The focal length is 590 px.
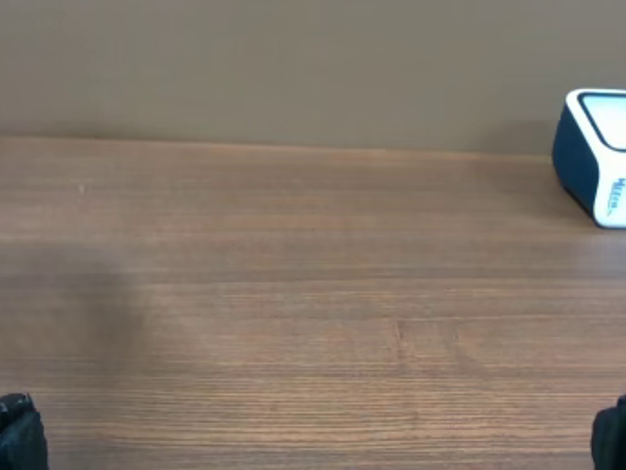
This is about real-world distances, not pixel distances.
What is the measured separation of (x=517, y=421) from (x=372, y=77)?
14.99 inches

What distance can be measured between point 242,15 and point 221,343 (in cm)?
33.6

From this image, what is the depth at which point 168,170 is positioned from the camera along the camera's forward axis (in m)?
0.57

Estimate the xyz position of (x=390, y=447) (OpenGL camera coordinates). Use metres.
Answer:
(0.040, -0.110, -0.308)

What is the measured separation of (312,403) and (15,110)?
18.38 inches

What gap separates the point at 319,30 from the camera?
0.57 metres

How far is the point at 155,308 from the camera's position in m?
0.40

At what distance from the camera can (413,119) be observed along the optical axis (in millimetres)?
621

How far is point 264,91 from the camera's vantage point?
602 millimetres

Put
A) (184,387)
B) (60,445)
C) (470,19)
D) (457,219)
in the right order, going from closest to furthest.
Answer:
1. (60,445)
2. (184,387)
3. (457,219)
4. (470,19)

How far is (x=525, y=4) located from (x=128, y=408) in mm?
498

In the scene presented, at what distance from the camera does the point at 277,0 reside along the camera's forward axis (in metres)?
0.55

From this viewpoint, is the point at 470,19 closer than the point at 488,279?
No

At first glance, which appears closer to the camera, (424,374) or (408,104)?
(424,374)

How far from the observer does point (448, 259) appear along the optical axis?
45.9 cm

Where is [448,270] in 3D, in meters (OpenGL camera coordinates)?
(0.103, -0.027, -0.447)

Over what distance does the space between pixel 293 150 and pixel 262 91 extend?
0.223 feet

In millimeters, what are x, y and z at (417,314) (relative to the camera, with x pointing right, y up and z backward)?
(71, -53, -401)

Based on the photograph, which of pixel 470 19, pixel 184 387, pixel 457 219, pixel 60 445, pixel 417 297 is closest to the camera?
pixel 60 445

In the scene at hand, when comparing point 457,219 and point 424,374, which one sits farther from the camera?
point 457,219

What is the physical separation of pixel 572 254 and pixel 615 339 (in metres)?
0.10

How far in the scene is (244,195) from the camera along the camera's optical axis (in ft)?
1.75

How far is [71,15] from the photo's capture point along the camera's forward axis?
0.56m
